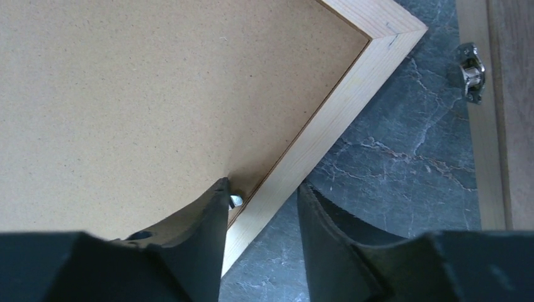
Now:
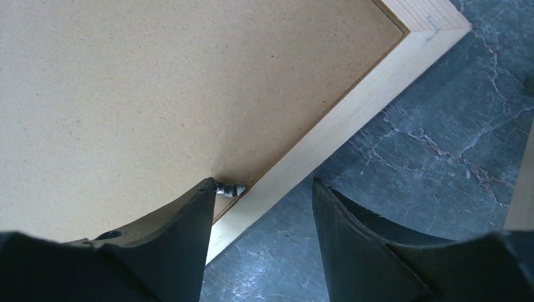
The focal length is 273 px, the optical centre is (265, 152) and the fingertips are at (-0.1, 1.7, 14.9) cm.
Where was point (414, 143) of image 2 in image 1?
[369, 152]
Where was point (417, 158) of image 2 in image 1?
[376, 165]
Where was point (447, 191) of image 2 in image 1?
[415, 188]
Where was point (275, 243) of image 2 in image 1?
[273, 272]
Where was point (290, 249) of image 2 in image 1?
[288, 275]
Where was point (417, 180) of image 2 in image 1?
[383, 184]
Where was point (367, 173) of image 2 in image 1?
[336, 188]
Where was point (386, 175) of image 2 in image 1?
[353, 186]
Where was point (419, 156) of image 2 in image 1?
[377, 162]
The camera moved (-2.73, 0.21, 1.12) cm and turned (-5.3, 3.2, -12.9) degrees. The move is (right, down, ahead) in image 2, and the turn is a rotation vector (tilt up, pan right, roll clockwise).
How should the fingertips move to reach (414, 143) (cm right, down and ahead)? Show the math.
Match in image 1: (369, 152)
Lens distortion: small
Without the rotation = (369, 152) rotated by (5.3, -3.2, 12.9) degrees = (352, 148)
Shift in x = 352 - 414 = -62 px
Pixels from centre = 352 - 265 = 87 px
Depth = (focal length × move right - pixels from centre × move ahead) / shift = (273 × (-2.73) - 87 × 1.12) / (-62) = (-745.29 - 97.44) / (-62) = -842.73 / (-62) = 13.6 cm
Right of the camera = (x - centre x) × depth / focal length = (414 - 265) × 13.6 / 273 = 7.4 cm
Down from the camera = (y - centre y) × depth / focal length = (143 - 152) × 13.6 / 273 = -0.4 cm
Offset = (right, down, depth) - fingertips = (7.4, -0.4, 13.6) - (-0.1, 1.7, 14.9) = (7.5, -2.1, -1.3) cm
Would closing now pinch that exact spot? no
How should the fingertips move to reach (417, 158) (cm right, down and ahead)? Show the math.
Match in image 1: (376, 165)
Lens distortion: small
Without the rotation = (376, 165) rotated by (5.3, -3.2, 12.9) degrees = (356, 162)
Shift in x = 356 - 417 = -61 px
Pixels from centre = 356 - 265 = 91 px
Depth = (focal length × move right - pixels from centre × move ahead) / shift = (273 × (-2.73) - 91 × 1.12) / (-61) = (-745.29 - 101.92) / (-61) = -847.21 / (-61) = 13.9 cm
Right of the camera = (x - centre x) × depth / focal length = (417 - 265) × 13.9 / 273 = 7.7 cm
Down from the camera = (y - centre y) × depth / focal length = (158 - 152) × 13.9 / 273 = 0.3 cm
Offset = (right, down, depth) - fingertips = (7.7, 0.3, 13.9) - (-0.1, 1.7, 14.9) = (7.8, -1.4, -1.0) cm
Would closing now pinch that exact spot? no
